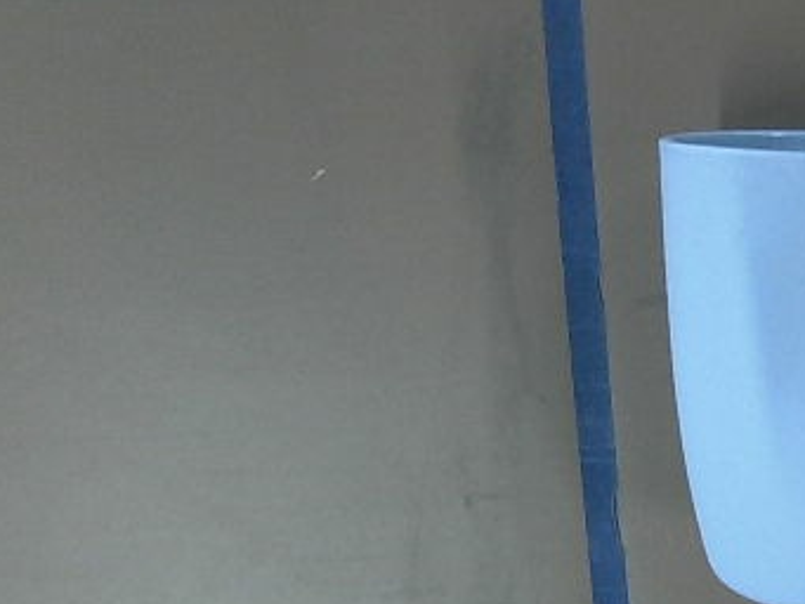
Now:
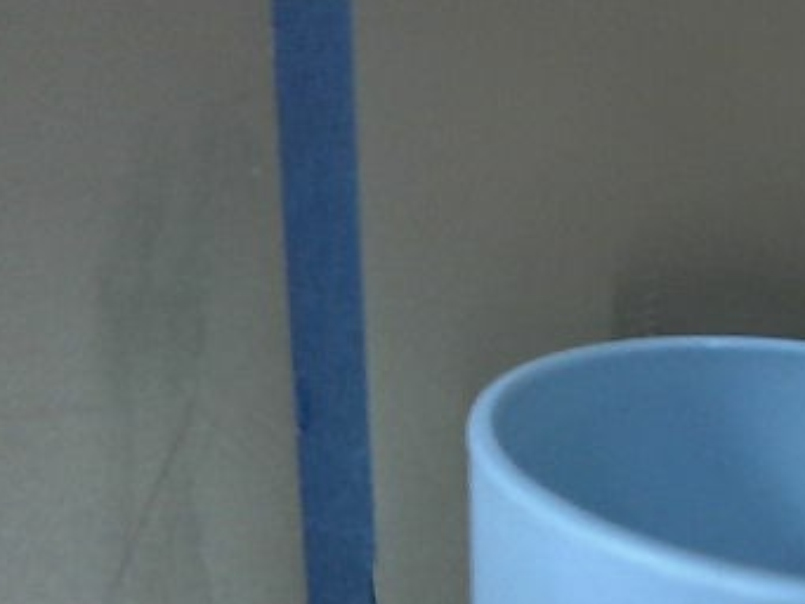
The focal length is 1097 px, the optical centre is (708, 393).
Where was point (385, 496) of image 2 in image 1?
[604, 233]
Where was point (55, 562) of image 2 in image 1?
[436, 277]
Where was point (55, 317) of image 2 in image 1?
[436, 143]
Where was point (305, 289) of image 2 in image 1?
[560, 121]
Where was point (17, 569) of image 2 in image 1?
[417, 281]
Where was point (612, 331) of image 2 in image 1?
[720, 134]
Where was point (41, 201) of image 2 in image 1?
[429, 83]
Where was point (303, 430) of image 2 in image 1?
[561, 198]
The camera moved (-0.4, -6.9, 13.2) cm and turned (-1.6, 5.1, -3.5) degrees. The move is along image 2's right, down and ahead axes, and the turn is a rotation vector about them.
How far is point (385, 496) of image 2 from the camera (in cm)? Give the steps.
In image 1: (604, 233)
Lens distortion: small
Corrected for the turn = (604, 233) rotated by (1.6, -5.1, 3.5) degrees = (515, 190)
Shift in y = 190 − 496 = -306 px
Pixels from centre = 190 − 393 = -203 px
Depth = (focal length × move down − pixels from centre × move ahead) ÷ shift = (1097 × (-6.9) − (-203) × 13.2) ÷ (-306) = (-7569.3 − (-2679.6)) ÷ (-306) = -4889.7 ÷ (-306) = 16.0 cm
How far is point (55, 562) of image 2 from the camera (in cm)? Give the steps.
In image 1: (436, 277)
Lens distortion: small
Corrected for the turn = (436, 277) rotated by (1.6, -5.1, 3.5) degrees = (337, 222)
Shift in y = 222 − 562 = -340 px
Pixels from centre = 222 − 393 = -171 px
Depth = (focal length × move down − pixels from centre × move ahead) ÷ shift = (1097 × (-6.9) − (-171) × 13.2) ÷ (-340) = (-7569.3 − (-2257.2)) ÷ (-340) = -5312.1 ÷ (-340) = 15.6 cm
